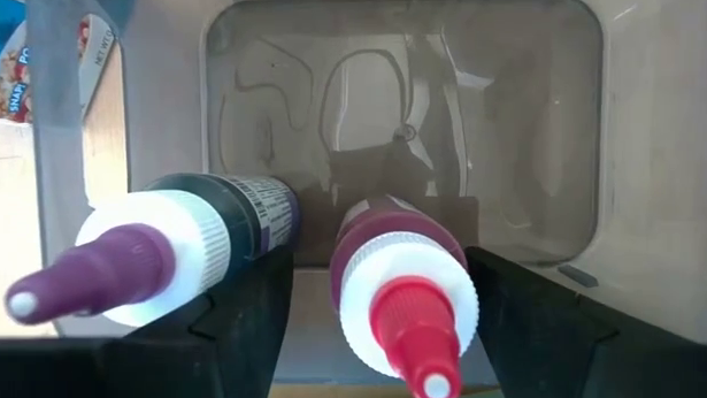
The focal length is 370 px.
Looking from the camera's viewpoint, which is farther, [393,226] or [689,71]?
[689,71]

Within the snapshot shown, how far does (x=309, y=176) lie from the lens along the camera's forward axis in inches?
6.71

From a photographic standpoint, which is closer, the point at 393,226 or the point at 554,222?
the point at 393,226

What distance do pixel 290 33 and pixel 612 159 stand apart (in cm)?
15.4

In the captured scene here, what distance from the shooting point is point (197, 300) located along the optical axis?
7.0cm

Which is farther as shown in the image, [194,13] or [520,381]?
[194,13]

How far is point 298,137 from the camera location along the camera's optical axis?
0.170m

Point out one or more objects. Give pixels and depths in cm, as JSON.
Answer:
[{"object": "red-capped bottle", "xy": [405, 296], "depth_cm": 6.6}, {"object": "purple-capped bottle", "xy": [153, 261], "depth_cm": 6.6}]

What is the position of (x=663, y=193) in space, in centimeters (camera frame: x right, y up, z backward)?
(13.8, 0.2, -16.7)

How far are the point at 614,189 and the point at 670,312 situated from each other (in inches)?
2.45

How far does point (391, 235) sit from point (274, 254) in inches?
1.29

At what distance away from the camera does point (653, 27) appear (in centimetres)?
16.3

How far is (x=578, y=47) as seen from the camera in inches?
6.50

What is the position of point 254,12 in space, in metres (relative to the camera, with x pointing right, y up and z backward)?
(-0.045, 0.084, -0.167)

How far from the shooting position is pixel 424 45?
167 millimetres

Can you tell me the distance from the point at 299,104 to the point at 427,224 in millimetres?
102

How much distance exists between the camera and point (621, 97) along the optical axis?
6.46 inches

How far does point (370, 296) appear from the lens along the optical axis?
0.236 feet
